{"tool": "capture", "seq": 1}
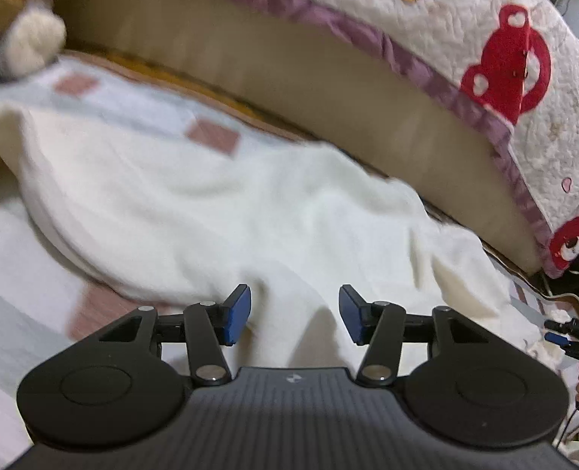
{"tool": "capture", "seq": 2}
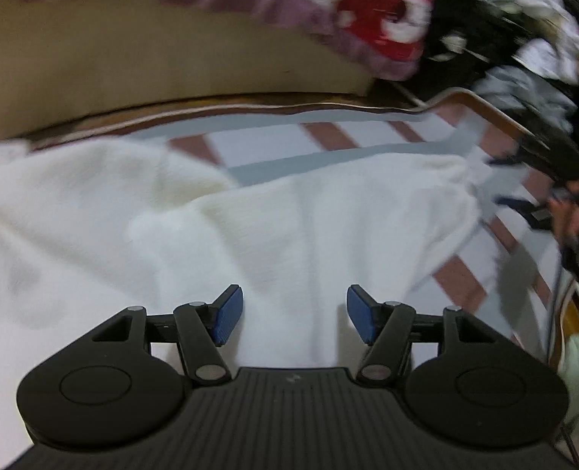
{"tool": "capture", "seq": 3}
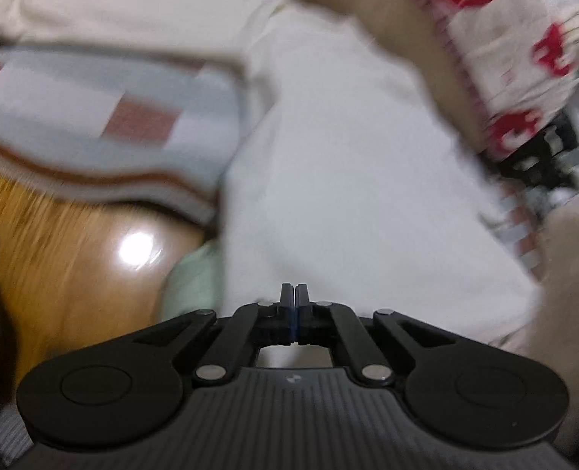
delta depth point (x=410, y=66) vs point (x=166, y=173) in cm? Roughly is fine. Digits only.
40

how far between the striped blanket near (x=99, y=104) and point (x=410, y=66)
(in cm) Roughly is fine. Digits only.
75

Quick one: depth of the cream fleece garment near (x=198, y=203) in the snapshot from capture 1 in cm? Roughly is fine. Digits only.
27

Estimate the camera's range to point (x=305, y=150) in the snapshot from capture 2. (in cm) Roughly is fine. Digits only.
32

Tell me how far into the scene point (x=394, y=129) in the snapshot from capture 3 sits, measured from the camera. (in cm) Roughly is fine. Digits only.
46

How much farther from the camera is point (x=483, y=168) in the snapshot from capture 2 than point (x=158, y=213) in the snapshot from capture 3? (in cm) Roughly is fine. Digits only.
26

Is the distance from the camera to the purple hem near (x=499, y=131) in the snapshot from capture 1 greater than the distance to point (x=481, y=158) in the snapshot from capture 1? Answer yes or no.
No.

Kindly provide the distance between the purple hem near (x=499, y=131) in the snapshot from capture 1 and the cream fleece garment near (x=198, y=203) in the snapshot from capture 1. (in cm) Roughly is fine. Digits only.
48

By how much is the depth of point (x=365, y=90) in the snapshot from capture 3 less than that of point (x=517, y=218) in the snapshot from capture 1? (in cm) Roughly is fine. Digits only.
10

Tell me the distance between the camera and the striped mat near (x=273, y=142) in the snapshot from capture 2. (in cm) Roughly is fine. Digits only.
31

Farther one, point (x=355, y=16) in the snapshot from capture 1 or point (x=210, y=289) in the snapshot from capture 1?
point (x=355, y=16) in the snapshot from capture 1

